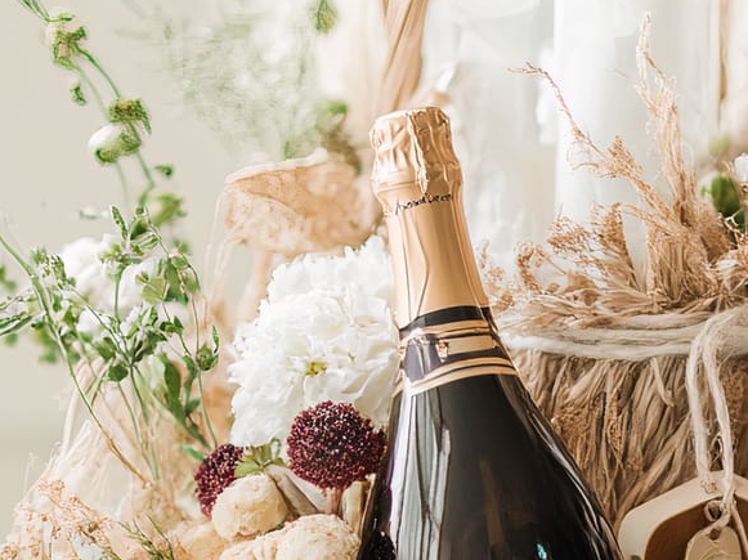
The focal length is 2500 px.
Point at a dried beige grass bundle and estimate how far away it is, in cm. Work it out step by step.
Location: (639, 316)
Edges: (617, 520), (643, 34)
Span in the image = sqrt((643 - 617)^2 + (520 - 34)^2) = 487 px
True span ≈ 17.0 cm
Depth = focal length * true span / span in the image = 2500 * 17.0 / 487 = 87.3 cm
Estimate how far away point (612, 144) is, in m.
0.860
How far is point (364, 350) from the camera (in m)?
0.838
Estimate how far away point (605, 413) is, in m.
0.883
